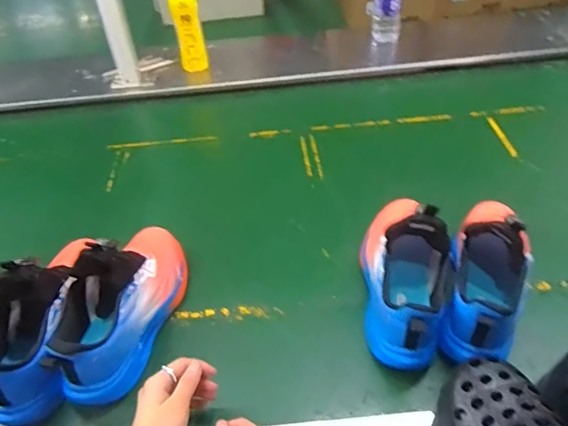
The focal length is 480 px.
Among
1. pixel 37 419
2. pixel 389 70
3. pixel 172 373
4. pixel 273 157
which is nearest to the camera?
pixel 172 373

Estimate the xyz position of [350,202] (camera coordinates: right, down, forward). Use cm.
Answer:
(11.4, -1.8, 83.7)

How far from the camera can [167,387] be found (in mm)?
486

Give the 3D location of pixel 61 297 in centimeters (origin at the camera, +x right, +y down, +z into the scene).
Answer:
(-27.1, 10.3, 57.1)

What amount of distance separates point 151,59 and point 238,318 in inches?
32.37

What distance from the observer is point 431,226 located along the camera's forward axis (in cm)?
57.7

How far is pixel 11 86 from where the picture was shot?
1.239 meters

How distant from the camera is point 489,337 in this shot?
55.0 centimetres

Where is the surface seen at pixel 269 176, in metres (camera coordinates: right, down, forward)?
(-0.027, -0.066, 0.889)

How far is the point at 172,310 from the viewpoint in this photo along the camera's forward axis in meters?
0.665

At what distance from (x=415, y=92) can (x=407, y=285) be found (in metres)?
0.595

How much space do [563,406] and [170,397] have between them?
354 millimetres

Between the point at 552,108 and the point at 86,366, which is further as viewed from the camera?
the point at 552,108

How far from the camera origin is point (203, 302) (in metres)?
0.688

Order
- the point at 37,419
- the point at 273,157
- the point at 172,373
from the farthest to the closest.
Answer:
the point at 273,157 > the point at 37,419 > the point at 172,373

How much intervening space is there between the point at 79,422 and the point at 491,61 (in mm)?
1110

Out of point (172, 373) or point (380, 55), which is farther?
point (380, 55)

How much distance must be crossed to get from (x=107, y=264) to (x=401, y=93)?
0.770 metres

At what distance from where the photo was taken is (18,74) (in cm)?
123.5

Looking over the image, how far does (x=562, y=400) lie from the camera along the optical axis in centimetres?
39.0

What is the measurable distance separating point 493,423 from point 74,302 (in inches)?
18.54

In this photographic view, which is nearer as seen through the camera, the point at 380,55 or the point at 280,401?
the point at 280,401

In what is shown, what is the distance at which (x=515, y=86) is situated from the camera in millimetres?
1060
